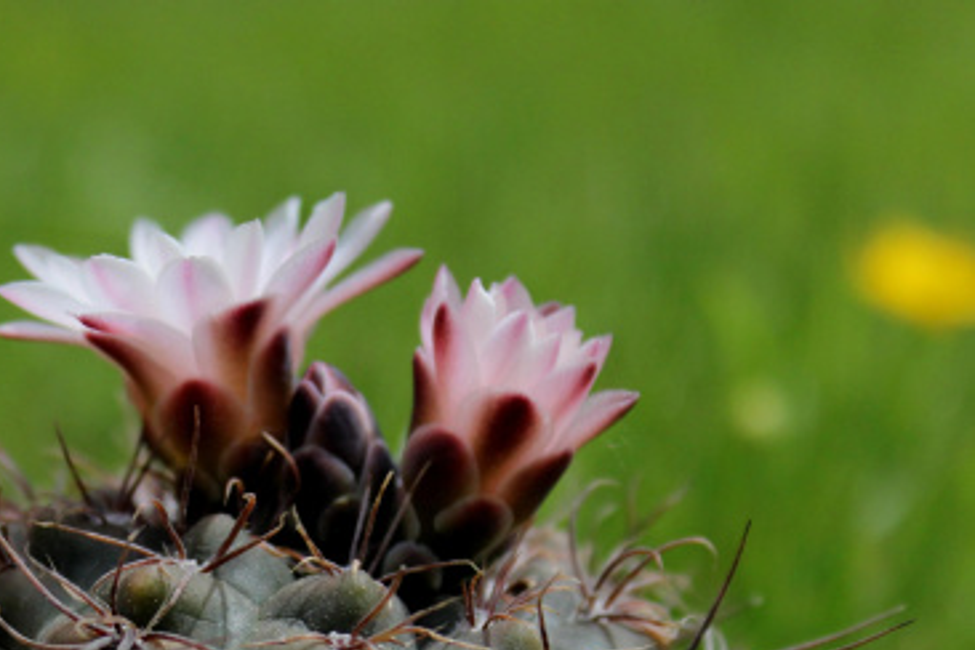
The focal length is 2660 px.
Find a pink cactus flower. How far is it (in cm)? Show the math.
Location: (209, 318)
Endpoints: (1, 334), (416, 259)
Apparent span = sqrt((416 - 1)^2 + (334 - 259)^2) = 422 px
Actual span: about 3.2 cm
Depth = focal length * actual span / apparent span = 2660 * 3.2 / 422 = 20.2 cm
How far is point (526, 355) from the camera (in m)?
0.195
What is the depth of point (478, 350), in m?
0.197
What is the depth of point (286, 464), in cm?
20.2
